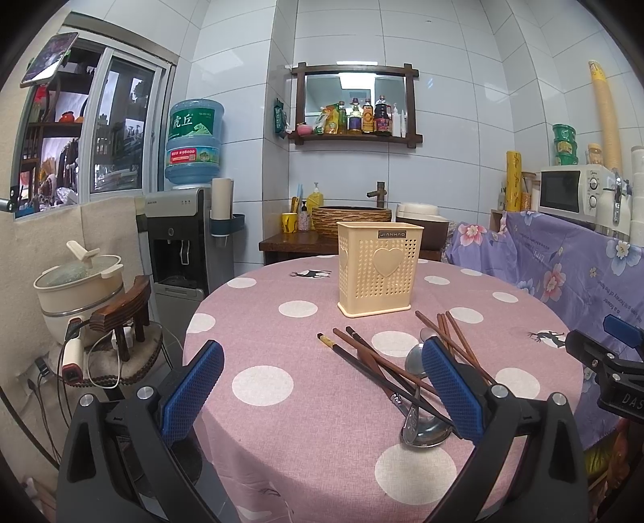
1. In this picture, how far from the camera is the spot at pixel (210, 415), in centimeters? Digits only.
19.8
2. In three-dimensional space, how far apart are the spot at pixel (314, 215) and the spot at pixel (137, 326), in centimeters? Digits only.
86.0
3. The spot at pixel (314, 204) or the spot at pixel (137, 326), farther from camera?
spot at pixel (314, 204)
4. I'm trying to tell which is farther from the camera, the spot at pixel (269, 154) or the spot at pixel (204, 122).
spot at pixel (269, 154)
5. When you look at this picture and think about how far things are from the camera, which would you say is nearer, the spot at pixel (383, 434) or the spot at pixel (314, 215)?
spot at pixel (383, 434)
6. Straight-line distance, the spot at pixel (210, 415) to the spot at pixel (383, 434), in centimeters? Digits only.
17.0
